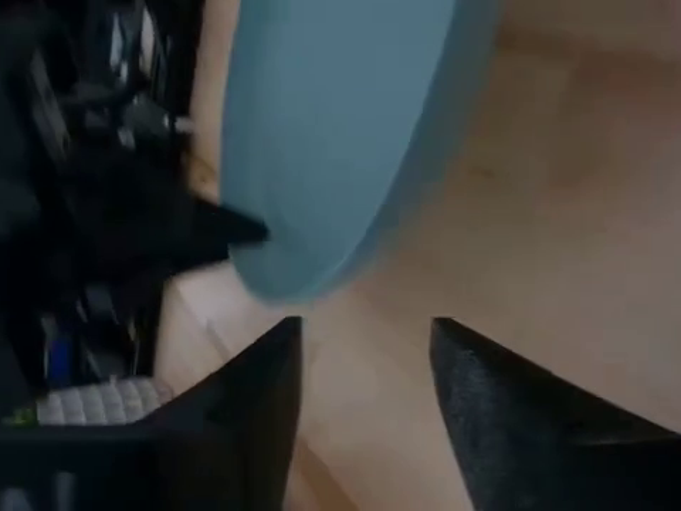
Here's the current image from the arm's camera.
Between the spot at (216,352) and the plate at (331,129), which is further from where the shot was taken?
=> spot at (216,352)
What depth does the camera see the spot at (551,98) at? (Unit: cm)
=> 17.2
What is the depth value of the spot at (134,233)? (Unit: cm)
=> 20.3
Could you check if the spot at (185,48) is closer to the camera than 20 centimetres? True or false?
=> false
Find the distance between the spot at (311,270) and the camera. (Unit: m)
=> 0.183
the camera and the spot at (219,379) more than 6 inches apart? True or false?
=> false
